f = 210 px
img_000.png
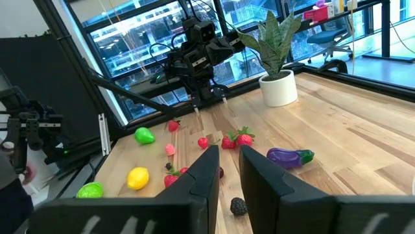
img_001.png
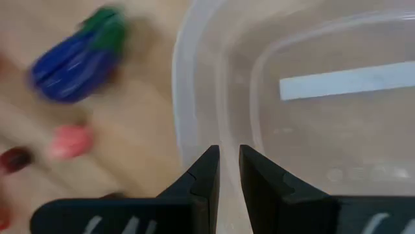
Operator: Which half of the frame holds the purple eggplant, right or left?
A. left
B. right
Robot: A
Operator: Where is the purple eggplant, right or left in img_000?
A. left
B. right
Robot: B
